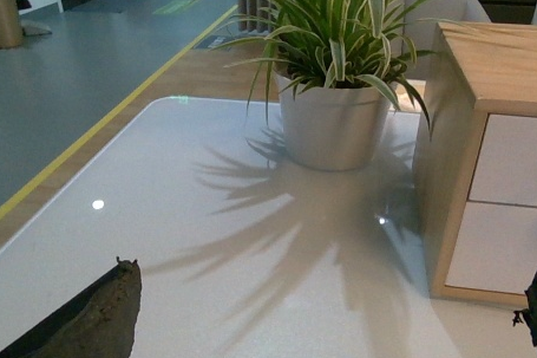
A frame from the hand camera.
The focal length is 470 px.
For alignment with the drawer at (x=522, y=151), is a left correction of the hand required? no
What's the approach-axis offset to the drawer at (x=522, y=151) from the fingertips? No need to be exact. 25 centimetres
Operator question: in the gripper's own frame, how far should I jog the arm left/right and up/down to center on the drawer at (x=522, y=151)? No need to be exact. right by 18 centimetres / down by 9 centimetres
